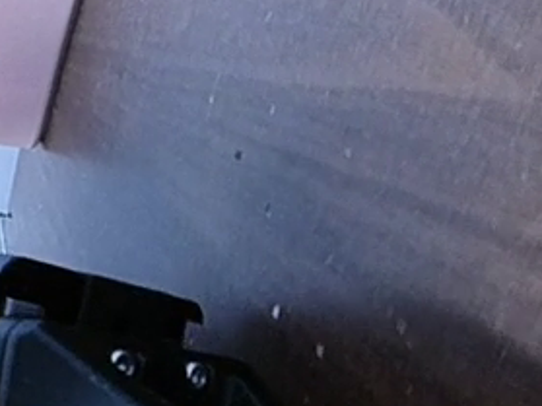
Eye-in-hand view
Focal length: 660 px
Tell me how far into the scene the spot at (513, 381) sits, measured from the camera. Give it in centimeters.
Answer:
around 10.1cm
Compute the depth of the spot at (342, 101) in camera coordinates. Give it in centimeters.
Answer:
around 15.8cm
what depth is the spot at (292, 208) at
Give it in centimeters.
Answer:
around 17.0cm
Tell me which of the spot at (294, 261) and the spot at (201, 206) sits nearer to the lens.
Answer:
the spot at (294, 261)
